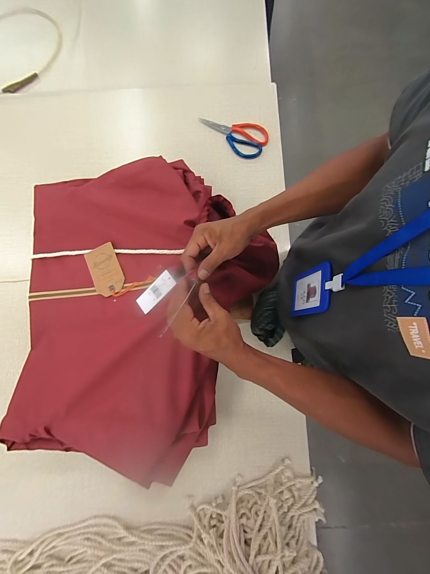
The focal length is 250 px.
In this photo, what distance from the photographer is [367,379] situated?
0.28 meters

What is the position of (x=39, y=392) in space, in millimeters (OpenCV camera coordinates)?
(-294, 176, 412)

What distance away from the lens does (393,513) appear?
122.0 centimetres

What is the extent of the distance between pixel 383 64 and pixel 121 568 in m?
2.81

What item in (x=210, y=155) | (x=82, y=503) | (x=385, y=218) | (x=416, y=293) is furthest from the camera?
(x=210, y=155)

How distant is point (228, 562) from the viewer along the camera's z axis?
0.43 m

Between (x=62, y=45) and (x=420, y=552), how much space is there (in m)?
2.49

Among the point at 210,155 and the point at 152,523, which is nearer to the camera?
the point at 152,523

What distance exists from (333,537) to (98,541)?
1.18 m

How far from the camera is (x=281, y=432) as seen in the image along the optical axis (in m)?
0.53

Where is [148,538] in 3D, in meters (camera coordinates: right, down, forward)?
(-0.130, 0.496, 0.486)

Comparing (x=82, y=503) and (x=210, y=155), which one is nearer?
(x=82, y=503)

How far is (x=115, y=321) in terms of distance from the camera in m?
0.44

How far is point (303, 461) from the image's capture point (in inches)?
20.44

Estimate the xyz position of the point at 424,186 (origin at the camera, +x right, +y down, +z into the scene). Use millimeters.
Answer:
(163, -78, 191)

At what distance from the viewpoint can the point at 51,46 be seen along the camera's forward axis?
815 mm

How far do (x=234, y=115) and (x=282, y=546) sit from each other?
978mm

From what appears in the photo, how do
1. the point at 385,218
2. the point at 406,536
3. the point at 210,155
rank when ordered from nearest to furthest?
the point at 385,218, the point at 210,155, the point at 406,536

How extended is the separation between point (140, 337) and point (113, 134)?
599mm

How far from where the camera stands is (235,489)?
0.50 meters

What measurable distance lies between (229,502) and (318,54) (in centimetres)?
241.4

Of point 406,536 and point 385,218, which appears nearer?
point 385,218

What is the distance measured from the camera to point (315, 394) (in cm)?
31.2
